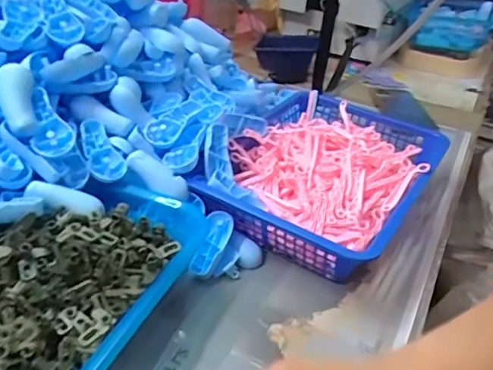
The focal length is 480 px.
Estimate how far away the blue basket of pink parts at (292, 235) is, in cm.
55.1
